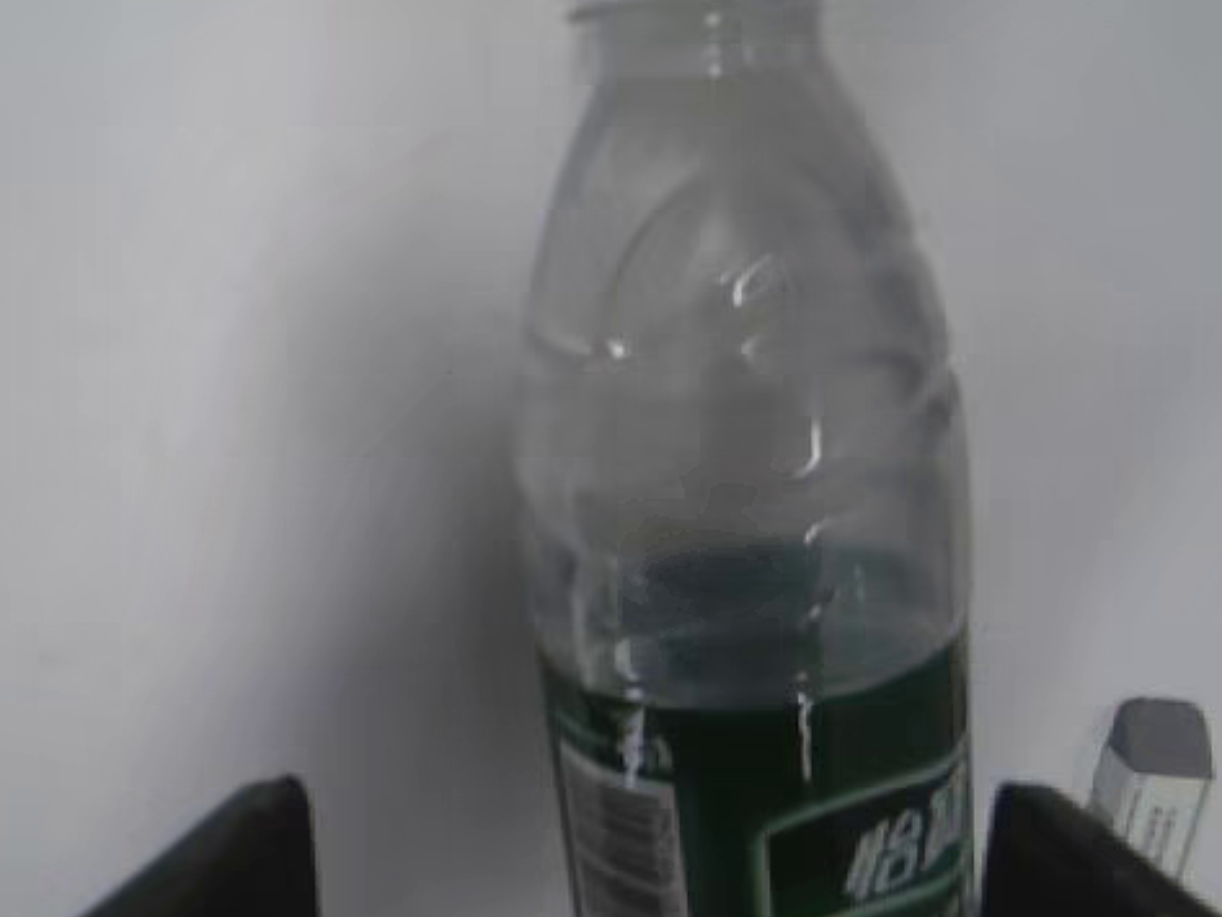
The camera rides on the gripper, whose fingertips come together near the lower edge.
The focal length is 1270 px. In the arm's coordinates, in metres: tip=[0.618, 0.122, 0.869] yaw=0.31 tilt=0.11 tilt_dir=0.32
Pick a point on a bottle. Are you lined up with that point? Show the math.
Bottle: at (740, 453)
Where the gripper would land: (603, 694)
Offset right in the picture ≈ 0.016 m
Offset up in the picture ≈ 0.032 m
Picture right, in the arm's axes = (cos(yaw), sin(yaw)) = (cos(0.31), sin(0.31)) = (0.952, 0.305)
Picture up, in the arm's axes = (-sin(yaw), cos(yaw)) = (-0.305, 0.952)
Move = offset right × picture right + offset up × picture up = 0.016 × (0.952, 0.305) + 0.032 × (-0.305, 0.952) = (0.005, 0.035) m
Target = tip + move = (0.618, 0.122) + (0.005, 0.035) = (0.623, 0.157) m
Distance to move = √(0.005² + 0.035²) = 0.035 m
Lined up (within 0.02 m)? 0.035 ≥ 0.02, so no
